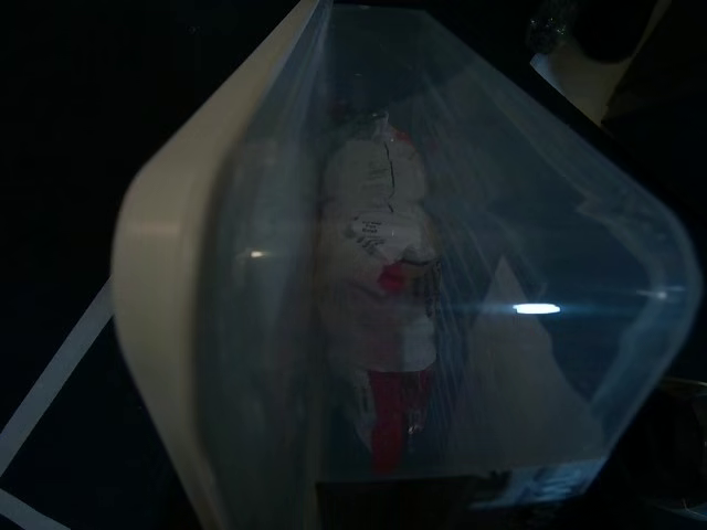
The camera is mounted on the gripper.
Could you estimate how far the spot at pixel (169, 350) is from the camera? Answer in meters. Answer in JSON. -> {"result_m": 0.07}
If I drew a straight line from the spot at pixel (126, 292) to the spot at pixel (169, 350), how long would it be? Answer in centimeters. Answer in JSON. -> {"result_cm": 1}
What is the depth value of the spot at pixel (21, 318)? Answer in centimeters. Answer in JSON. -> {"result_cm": 53}
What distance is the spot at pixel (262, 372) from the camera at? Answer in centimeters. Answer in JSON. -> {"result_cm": 12}
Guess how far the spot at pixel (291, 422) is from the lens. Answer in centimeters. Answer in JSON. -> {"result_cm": 14}
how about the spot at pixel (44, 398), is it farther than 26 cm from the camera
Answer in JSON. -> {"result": true}
